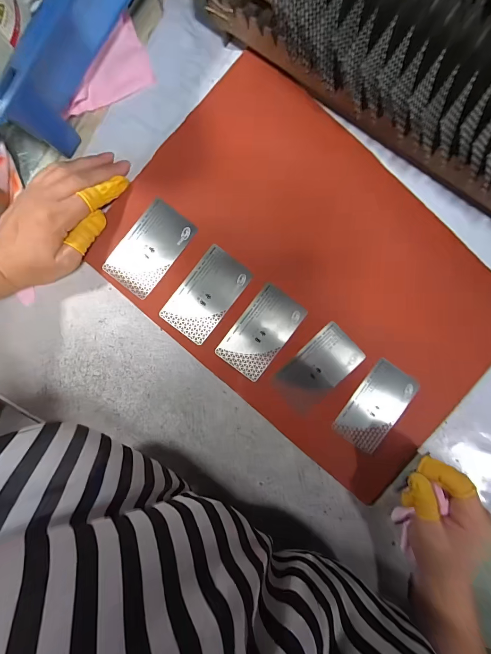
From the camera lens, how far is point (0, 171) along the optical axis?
278 millimetres

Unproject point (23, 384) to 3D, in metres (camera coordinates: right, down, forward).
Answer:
(-0.222, 0.058, 0.298)

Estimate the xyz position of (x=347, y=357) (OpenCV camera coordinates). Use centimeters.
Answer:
(10.1, 3.1, 29.5)

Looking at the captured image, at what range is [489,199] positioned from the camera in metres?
0.262

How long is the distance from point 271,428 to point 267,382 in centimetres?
5.0

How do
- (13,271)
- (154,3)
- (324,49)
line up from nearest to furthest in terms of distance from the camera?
1. (324,49)
2. (13,271)
3. (154,3)

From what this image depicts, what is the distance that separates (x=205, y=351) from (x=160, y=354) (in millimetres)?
47

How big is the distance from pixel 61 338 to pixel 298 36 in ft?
1.098

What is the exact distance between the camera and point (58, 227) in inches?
9.85

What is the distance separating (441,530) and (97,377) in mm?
342

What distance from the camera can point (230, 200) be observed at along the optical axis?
0.921ft

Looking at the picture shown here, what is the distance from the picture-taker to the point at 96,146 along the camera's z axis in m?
0.288

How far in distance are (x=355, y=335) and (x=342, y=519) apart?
19.4 cm

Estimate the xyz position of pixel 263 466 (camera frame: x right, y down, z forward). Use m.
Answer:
(0.018, 0.144, 0.308)

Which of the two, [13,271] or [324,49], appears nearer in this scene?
[324,49]

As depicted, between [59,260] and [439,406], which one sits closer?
[59,260]

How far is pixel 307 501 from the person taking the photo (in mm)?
311

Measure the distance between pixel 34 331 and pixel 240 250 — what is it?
0.219 metres

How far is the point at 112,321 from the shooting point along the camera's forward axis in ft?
0.976

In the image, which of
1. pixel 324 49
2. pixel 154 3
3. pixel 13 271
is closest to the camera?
pixel 324 49

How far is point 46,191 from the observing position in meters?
0.248

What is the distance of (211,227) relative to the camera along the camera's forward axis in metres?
0.287
